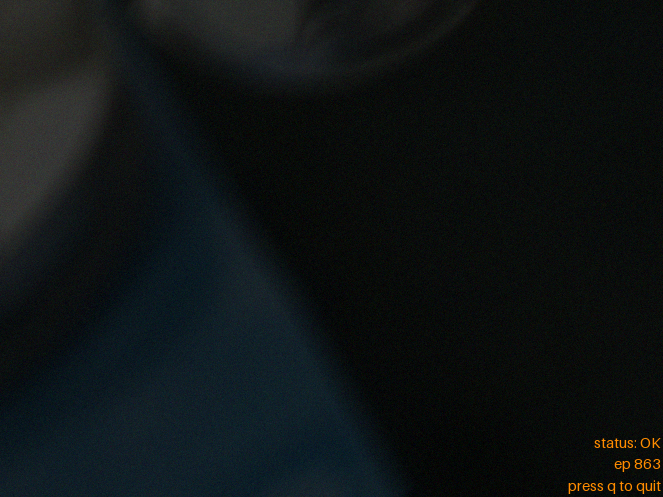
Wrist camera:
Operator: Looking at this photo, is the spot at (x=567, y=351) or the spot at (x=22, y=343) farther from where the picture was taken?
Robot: The spot at (x=567, y=351) is the farther one.
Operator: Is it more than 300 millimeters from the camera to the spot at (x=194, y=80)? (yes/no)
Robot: Yes.
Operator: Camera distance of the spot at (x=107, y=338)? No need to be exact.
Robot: Its depth is about 290 millimeters.
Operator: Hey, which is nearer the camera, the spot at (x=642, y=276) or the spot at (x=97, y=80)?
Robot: The spot at (x=97, y=80) is closer to the camera.
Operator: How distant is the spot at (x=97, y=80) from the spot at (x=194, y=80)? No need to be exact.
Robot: ~143 millimeters
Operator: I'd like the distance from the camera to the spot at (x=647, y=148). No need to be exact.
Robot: It's 389 millimeters away.
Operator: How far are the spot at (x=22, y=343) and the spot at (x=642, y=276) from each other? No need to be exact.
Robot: Looks like 155 millimeters.
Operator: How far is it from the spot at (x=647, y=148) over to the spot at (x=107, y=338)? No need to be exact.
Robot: It comes to 167 millimeters.
